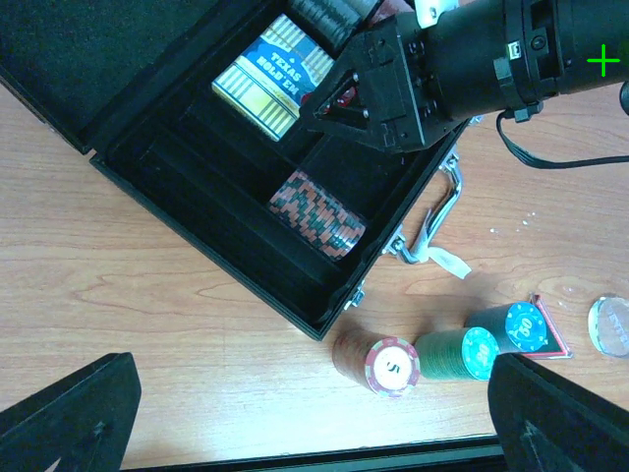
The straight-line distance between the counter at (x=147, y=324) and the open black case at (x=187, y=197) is 9.9 centimetres.
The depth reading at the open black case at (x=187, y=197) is 29.0 centimetres.
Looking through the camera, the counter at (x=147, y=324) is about 28.1 centimetres away.
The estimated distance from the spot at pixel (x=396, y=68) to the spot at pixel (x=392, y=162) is 16.1 centimetres.
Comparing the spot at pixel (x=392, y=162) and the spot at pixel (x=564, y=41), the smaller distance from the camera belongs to the spot at pixel (x=564, y=41).
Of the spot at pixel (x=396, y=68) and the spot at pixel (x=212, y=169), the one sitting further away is the spot at pixel (x=212, y=169).
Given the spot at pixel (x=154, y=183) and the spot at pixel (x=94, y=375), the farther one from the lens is the spot at pixel (x=154, y=183).
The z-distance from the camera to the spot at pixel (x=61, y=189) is 27.9 centimetres.
